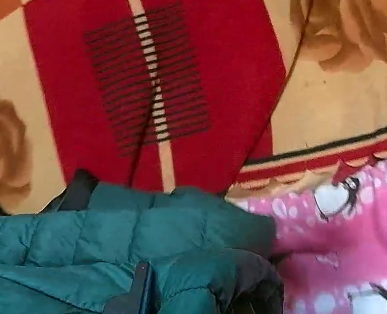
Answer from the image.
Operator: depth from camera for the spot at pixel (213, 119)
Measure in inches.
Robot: 11.8 inches
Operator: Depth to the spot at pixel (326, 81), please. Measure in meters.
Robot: 0.285 meters
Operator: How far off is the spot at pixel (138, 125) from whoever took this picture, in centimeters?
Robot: 30.8 centimeters
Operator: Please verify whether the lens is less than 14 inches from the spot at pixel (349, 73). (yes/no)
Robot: yes
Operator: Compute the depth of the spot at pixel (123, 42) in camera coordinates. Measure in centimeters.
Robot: 29.5 centimeters
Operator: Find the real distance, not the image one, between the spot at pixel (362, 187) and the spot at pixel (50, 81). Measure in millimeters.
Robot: 342 millimeters
